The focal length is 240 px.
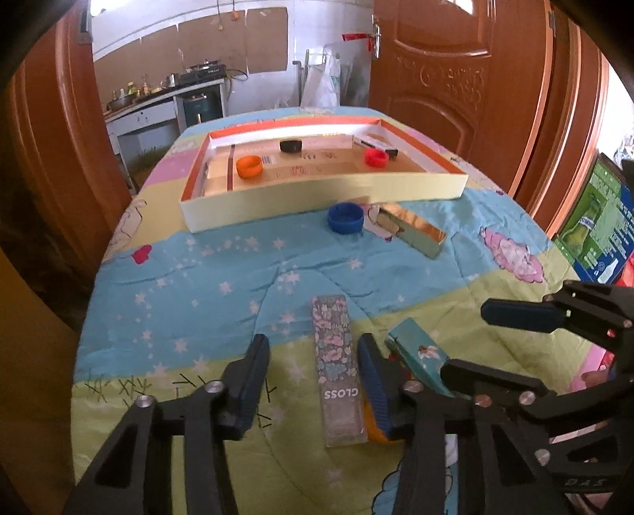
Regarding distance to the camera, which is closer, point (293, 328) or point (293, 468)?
point (293, 468)

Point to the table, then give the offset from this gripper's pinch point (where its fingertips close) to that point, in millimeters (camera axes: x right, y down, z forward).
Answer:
[178,301], offset (-93, -18, 18)

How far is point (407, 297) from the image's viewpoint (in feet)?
0.51

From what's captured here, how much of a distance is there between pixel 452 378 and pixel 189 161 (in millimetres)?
406

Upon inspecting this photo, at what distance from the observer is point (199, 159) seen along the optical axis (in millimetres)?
247

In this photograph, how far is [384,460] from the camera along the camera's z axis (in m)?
0.09

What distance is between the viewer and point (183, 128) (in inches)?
51.25

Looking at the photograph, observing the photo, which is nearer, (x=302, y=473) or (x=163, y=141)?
(x=302, y=473)

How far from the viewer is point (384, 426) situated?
6.8cm

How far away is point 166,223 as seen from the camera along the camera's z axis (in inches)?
8.05

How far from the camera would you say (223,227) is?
0.20m

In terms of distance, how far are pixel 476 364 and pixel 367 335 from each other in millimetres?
56

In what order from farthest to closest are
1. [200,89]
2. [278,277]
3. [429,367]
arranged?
[200,89]
[278,277]
[429,367]

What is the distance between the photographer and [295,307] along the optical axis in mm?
151

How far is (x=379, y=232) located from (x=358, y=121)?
11.10 inches

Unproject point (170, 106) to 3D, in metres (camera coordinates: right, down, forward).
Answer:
(-0.954, -1.123, 1.095)

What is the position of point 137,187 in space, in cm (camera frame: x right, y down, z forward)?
(-138.3, -70.1, 143.5)

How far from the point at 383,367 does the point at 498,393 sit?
53 millimetres
